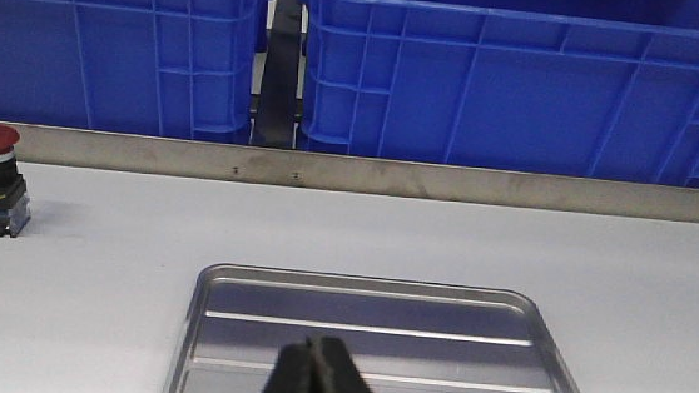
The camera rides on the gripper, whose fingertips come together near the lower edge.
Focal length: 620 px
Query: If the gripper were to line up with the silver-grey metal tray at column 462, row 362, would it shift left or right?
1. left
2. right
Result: 2
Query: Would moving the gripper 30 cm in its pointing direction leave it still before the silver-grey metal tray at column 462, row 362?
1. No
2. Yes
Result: 1
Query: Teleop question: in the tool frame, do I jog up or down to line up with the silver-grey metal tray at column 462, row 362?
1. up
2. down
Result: 2
